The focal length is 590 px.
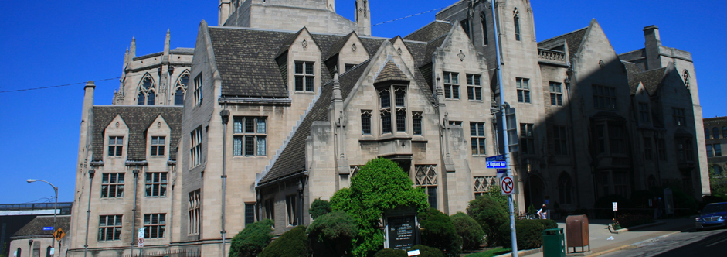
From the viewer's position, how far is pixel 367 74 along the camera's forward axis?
27812mm

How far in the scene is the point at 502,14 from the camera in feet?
131

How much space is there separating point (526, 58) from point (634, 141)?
11602mm

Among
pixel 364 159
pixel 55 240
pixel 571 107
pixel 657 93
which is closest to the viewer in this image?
pixel 364 159

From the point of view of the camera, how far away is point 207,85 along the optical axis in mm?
32750

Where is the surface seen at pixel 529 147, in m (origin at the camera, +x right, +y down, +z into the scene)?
(11.06, 1.26, 39.22)

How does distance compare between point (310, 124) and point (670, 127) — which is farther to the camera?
point (670, 127)

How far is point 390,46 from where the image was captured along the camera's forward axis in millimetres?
29312

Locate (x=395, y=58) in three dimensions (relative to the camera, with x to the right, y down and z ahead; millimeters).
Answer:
(1593, -3433, 28906)

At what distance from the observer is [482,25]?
40688 mm

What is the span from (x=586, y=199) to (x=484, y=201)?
1572 cm

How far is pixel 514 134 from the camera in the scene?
74.8ft

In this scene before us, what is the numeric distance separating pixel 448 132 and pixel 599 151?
18.4 metres

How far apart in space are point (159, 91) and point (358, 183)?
4395cm

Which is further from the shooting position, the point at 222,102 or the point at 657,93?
the point at 657,93

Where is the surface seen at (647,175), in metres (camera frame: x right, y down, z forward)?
(22.33, 3.67, 46.25)

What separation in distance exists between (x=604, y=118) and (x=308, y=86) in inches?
855

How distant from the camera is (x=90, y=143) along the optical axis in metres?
45.0

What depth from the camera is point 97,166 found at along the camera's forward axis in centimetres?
4434

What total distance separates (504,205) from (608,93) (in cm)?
1757

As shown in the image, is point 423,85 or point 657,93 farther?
point 657,93

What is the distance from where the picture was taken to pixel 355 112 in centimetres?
2725

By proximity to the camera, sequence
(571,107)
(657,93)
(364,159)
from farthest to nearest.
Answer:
(657,93) > (571,107) > (364,159)
